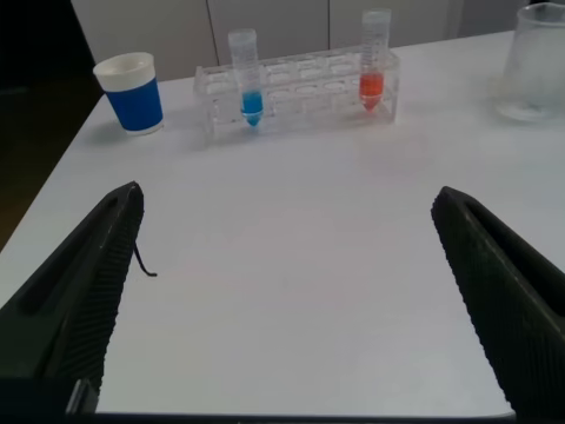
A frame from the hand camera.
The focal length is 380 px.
length of the blue-and-white paper cup near (124, 72):
10.5 centimetres
the blue-and-white paper cup near (124, 72) real width:
6.4 centimetres
